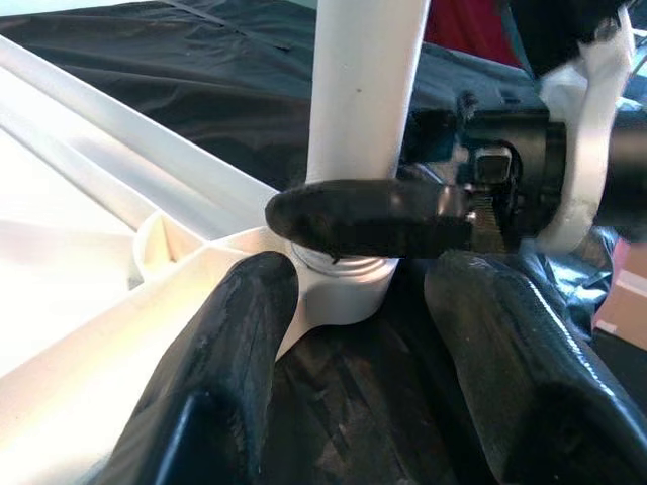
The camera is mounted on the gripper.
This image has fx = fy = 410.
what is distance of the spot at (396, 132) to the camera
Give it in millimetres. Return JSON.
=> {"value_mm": 146}
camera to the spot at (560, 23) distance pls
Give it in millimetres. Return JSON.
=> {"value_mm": 131}
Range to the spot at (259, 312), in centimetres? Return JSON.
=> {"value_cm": 7.3}
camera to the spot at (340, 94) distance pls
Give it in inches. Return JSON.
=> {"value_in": 5.3}
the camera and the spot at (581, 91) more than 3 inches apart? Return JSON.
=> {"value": true}
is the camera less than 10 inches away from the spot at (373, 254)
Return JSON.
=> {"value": true}
